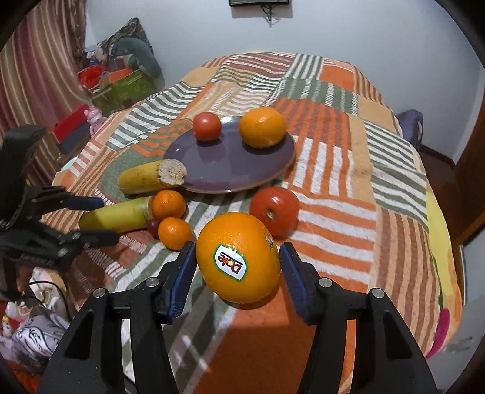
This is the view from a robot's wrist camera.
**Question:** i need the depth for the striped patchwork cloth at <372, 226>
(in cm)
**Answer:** 16.7cm

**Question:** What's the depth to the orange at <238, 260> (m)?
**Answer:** 0.096m

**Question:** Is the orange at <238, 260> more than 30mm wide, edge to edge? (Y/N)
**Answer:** Y

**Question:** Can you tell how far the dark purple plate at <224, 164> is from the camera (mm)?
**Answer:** 254mm

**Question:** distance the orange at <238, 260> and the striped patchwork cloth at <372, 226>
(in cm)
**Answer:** 16.5cm

